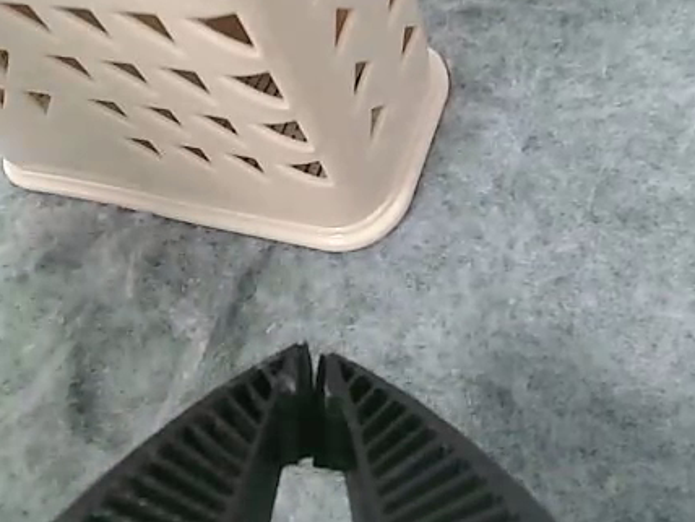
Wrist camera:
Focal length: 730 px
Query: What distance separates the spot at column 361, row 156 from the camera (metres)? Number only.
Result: 0.176
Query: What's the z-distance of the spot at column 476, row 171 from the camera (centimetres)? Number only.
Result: 20.0
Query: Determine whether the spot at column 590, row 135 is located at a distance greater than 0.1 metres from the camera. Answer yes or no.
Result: yes
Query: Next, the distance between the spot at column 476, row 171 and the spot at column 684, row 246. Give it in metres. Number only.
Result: 0.056
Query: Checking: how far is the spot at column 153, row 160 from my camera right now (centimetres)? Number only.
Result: 19.5
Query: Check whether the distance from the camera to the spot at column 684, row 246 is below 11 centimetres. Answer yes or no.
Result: no
